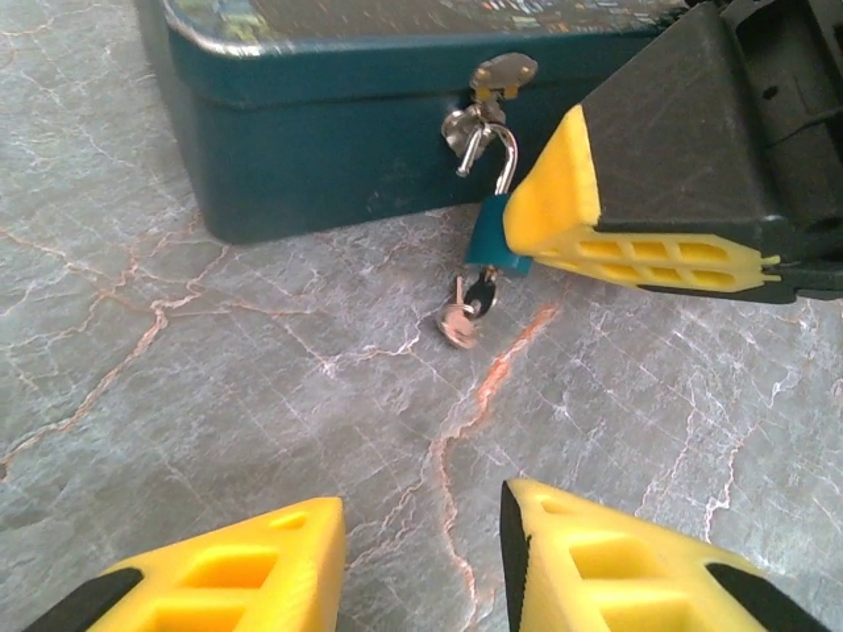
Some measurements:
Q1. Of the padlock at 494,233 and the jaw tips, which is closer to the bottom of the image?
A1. The jaw tips are nearer the bottom of the image than the padlock at 494,233.

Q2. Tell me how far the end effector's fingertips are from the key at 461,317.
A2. Roughly 8.8 cm.

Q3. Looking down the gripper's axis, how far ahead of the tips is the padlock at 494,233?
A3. 8.5 cm more.

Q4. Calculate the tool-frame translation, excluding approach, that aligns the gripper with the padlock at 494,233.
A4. To center the padlock at 494,233 on the tool axis, the gripper moves 2.2 cm to the right and 2.6 cm up.

